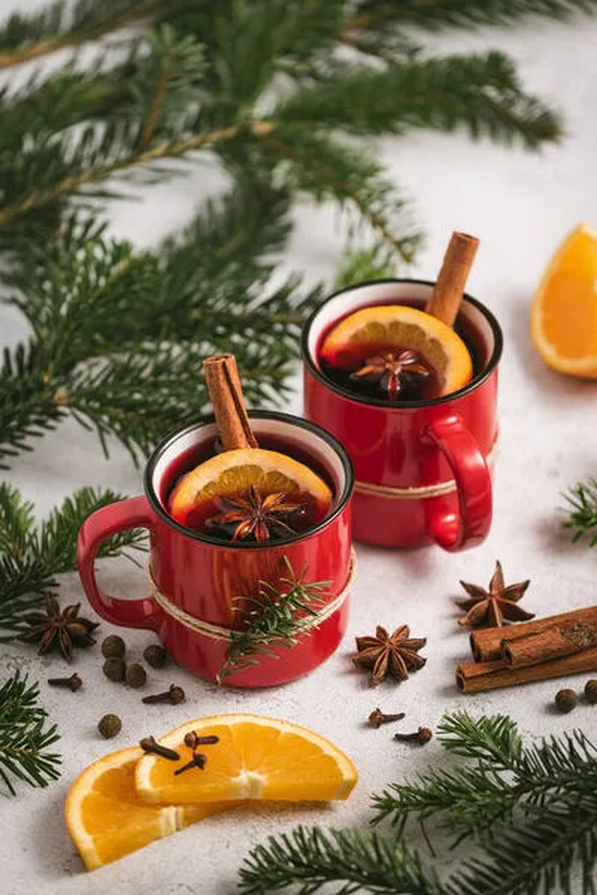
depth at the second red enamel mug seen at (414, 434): 82.6 cm
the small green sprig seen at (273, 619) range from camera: 75.9 cm
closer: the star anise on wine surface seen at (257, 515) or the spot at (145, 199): the star anise on wine surface seen at (257, 515)
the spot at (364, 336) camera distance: 85.3 cm
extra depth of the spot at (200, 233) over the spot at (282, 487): 23.0 cm
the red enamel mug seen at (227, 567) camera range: 75.7 cm
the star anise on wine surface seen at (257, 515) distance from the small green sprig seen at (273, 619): 4.0 cm
